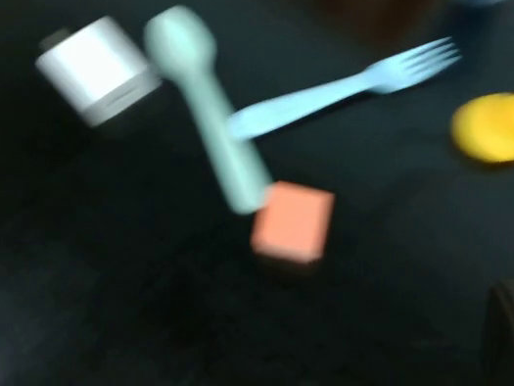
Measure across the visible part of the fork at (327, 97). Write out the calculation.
Physical size ≈ 18.1 cm
Endpoints: (231, 131), (458, 51)
Size in pixels = √((458 - 231)² + (131 - 51)²) = 241 px
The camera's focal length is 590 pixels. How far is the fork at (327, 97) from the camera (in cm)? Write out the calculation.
Distance = focal length · physical size / size in pixels = 590 · 18.1 / 241 = 44.3 cm
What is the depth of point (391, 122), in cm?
42.5
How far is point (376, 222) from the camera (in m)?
0.400
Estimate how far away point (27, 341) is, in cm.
36.9
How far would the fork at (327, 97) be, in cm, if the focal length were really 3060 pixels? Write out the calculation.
Distance = focal length · physical size / size in pixels = 3060 · 18.1 / 241 = 229.8 cm
